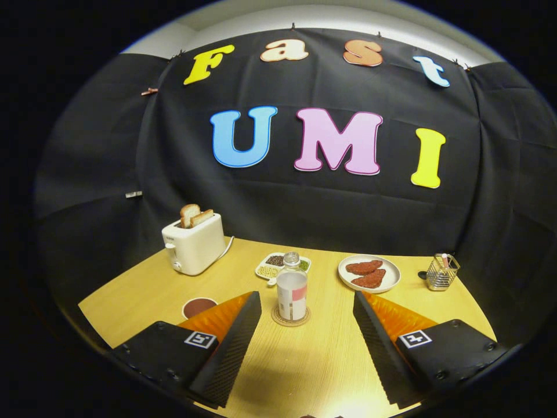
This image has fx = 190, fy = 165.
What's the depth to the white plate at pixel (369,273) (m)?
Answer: Approx. 0.523 m.
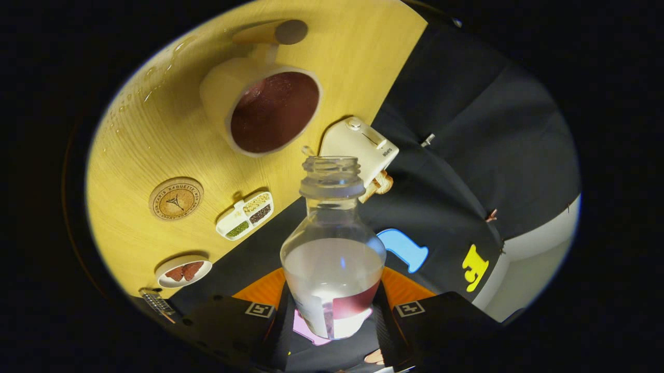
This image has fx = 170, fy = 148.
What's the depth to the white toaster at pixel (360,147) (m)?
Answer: Approx. 0.349 m.
